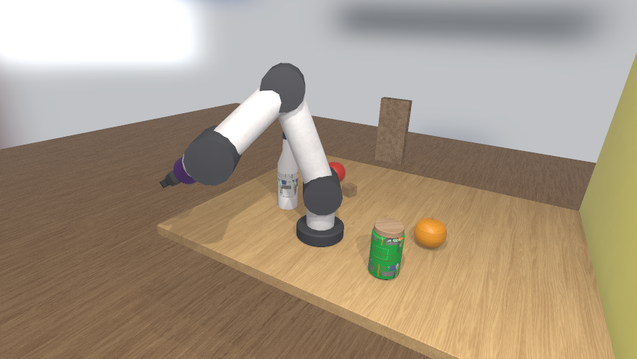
Could you work out the distance between the jar near (386, 248) and the bottle near (287, 178)? Answer in cm. No need to be exact.
40
From the camera's viewpoint, is the bottle near (287, 178) closer in than the spot at pixel (166, 292)?
yes
Who's farther from the camera here, the block near (349, 189) or the jar near (386, 248)?
block
depth from camera for the spot at pixel (282, 178)
Answer in cm. No need to be exact.
102
Could you tell me how far apart the spot at pixel (611, 196) and the block near (349, 189) really are? Answer in cm. No need to be exact.
67
quick check: the spot at pixel (264, 110) or the spot at pixel (611, 196) closer to cam?
spot at pixel (264, 110)
The spot at pixel (242, 125) — depth? Answer in cm. No need to be exact.
70
Can you tell how far the spot at pixel (180, 180) is from the camera? Answer in cm. No need to be exact.
77
